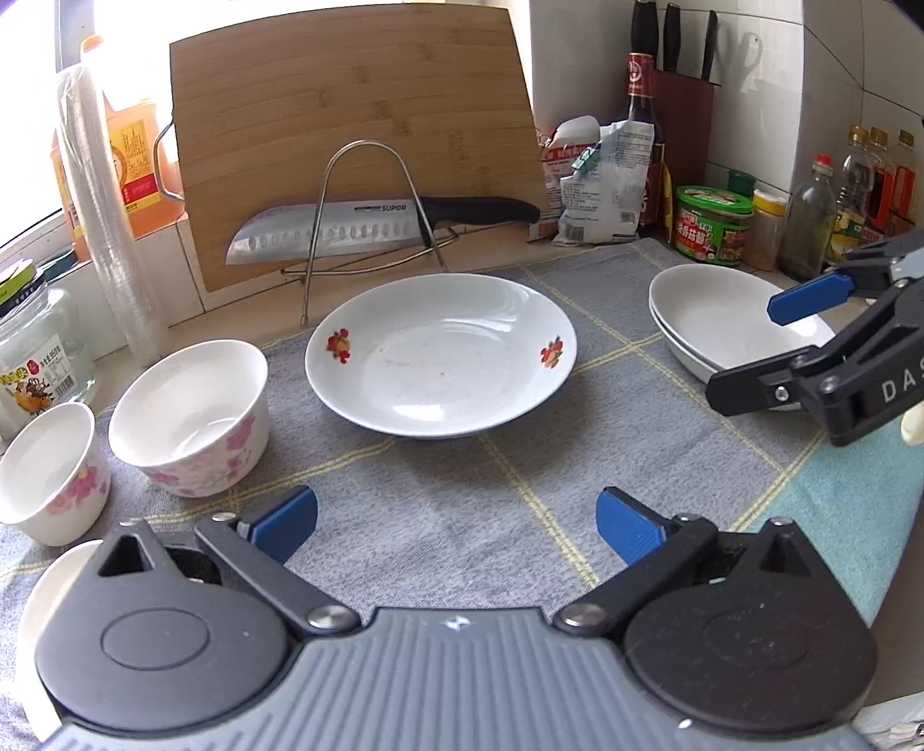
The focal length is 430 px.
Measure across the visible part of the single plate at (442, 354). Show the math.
Physical size ≈ 17.5 cm
Opposite edges: (305, 369), (577, 342)
Size in the image = sqrt((577 - 305)^2 + (369 - 342)^2) = 273 px
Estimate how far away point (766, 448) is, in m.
0.230
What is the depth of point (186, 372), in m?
0.250
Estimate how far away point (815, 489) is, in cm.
19.9
